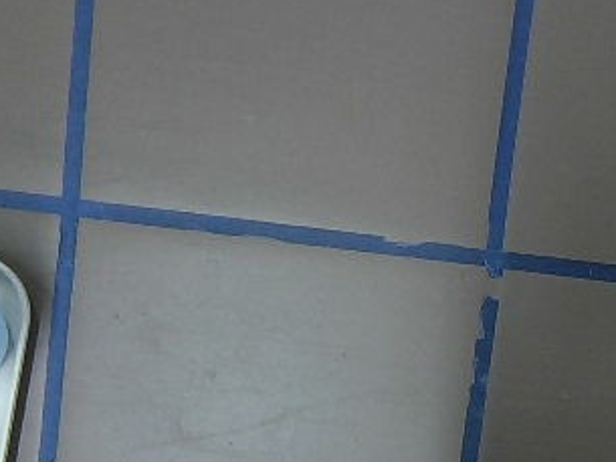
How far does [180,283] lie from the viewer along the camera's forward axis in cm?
54.0

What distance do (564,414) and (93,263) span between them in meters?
0.280

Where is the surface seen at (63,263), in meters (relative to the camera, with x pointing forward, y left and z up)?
(0.547, 0.135, -0.019)

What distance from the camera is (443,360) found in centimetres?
52.5

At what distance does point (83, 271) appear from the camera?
0.546 m

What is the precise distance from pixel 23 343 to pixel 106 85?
150 mm

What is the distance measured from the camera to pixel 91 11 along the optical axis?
0.542 meters

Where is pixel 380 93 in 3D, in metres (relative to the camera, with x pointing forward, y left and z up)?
(0.526, -0.041, 0.076)

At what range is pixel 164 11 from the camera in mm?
538

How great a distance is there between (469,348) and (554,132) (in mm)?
130

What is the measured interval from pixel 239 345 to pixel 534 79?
0.223 m

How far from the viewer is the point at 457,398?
0.525 m

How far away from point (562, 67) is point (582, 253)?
0.104m

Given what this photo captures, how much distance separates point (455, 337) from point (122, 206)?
200 mm

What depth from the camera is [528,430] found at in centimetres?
52.1

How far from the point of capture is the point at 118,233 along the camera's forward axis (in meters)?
0.544

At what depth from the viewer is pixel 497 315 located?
522 mm

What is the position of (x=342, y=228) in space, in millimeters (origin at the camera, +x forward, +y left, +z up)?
(530, -19, 1)
